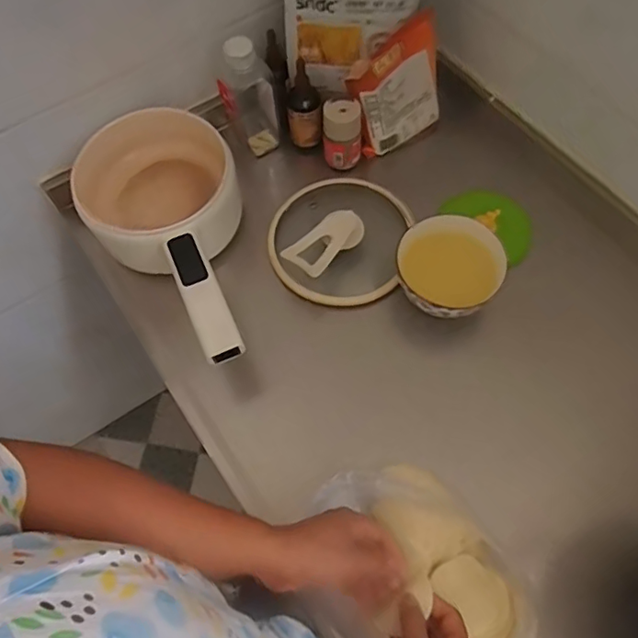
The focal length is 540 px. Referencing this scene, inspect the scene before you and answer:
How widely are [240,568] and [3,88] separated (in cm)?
57.4

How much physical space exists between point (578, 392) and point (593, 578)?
25.2 centimetres

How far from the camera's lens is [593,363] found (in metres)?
0.778

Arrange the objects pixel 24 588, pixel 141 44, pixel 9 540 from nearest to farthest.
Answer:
pixel 24 588, pixel 9 540, pixel 141 44

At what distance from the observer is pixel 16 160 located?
68.9 centimetres

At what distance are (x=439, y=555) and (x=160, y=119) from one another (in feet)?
2.066

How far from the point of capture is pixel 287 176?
0.819 metres

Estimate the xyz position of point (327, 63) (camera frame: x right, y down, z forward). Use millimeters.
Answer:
(12, -349, 741)

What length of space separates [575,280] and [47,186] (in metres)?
0.757

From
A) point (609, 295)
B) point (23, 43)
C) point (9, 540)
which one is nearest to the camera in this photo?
point (9, 540)

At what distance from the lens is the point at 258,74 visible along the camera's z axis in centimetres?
71.5

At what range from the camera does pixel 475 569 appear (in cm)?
53.2

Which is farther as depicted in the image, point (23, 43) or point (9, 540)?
point (23, 43)

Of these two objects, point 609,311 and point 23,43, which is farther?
point 609,311

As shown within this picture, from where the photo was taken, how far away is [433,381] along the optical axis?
2.858 ft

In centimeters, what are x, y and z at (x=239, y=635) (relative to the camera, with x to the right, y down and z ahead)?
(-4.3, 17.3, 29.6)

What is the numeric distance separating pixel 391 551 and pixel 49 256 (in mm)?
676

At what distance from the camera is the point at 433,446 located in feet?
2.866

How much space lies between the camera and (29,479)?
0.356 meters

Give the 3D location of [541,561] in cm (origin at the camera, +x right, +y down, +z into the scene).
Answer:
(32.0, 34.8, 77.7)

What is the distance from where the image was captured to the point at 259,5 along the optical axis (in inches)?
29.25

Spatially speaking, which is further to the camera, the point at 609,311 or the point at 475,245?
the point at 609,311

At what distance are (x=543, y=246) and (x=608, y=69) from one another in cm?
24.5
